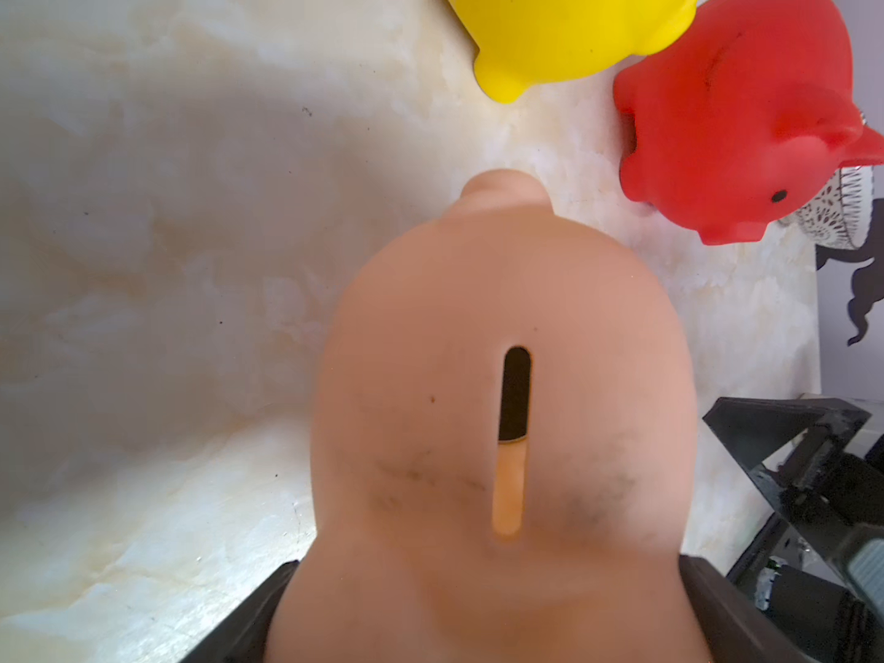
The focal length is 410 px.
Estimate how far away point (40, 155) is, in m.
0.11
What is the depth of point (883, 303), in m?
0.52
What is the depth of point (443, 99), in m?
0.18
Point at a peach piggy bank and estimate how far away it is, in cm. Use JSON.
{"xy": [497, 306], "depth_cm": 7.3}
